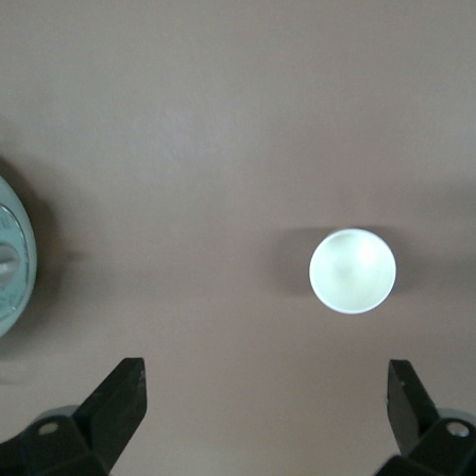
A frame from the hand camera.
distance from fingertips to the white IKEA cup at pixel 351,262? Give it in cm. No need to be exact. 21 centimeters.
